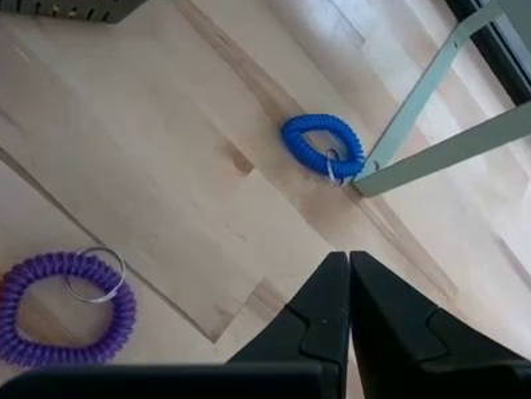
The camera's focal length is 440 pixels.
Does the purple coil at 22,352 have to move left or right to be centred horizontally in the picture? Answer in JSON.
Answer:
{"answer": "right"}
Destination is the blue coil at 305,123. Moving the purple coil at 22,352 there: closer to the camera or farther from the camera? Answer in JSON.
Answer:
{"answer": "farther"}
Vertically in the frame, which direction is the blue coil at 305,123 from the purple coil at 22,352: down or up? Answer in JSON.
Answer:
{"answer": "up"}
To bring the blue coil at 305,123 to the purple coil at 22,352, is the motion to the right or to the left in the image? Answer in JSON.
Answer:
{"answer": "left"}
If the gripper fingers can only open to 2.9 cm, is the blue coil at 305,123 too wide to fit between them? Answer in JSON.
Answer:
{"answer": true}
